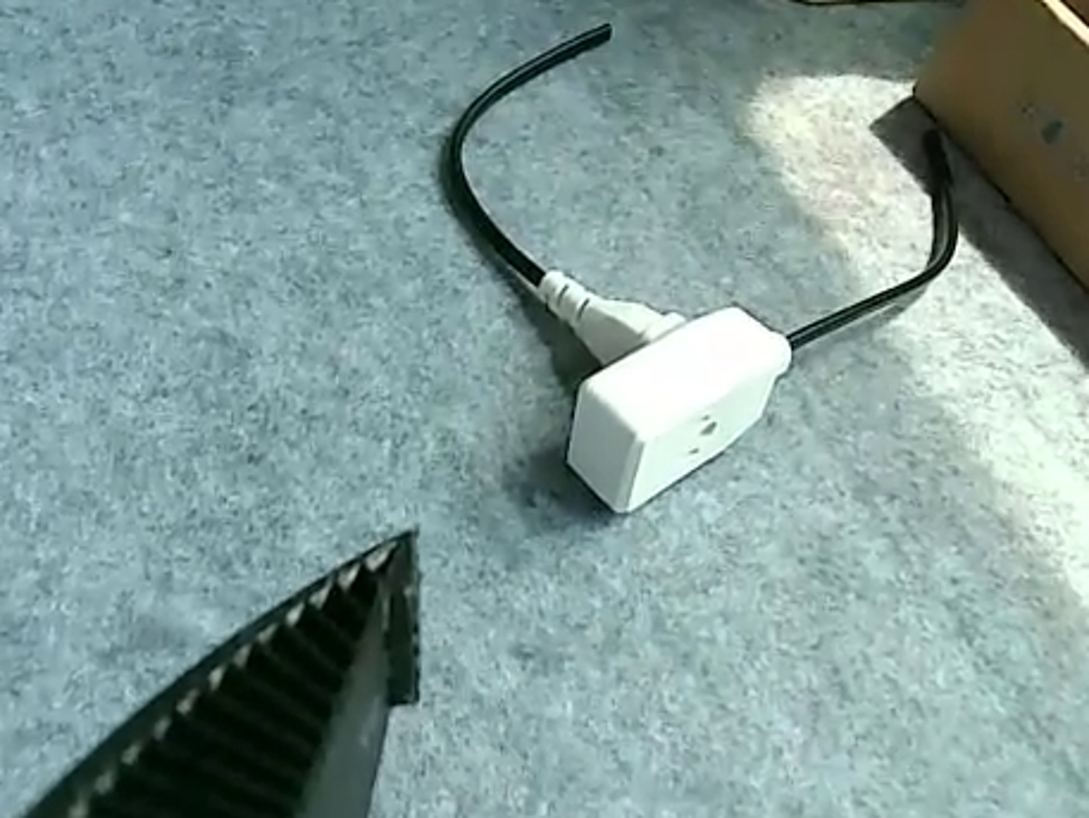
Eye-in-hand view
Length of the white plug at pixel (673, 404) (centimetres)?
approximately 5.6 cm
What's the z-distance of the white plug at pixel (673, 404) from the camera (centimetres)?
approximately 22.4 cm
